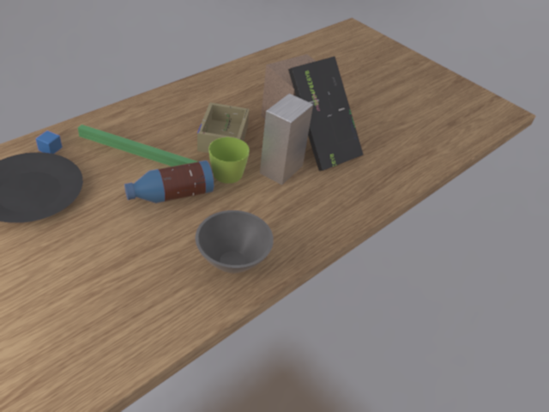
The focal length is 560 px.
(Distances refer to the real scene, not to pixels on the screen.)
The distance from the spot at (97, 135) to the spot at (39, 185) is 16.2 cm.
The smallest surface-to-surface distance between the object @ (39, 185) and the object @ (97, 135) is 8.5 cm.
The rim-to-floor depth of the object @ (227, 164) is 5.8 cm.
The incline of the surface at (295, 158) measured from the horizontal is 90 deg.
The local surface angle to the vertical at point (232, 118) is 1 deg.
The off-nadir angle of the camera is 46 deg.
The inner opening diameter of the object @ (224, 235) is 11.6 cm.
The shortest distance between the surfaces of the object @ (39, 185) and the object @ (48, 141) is 1.2 cm.
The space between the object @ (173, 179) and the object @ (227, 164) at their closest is 1.2 cm.
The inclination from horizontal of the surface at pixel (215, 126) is 1 deg.
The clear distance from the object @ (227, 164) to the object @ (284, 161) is 2.5 cm.
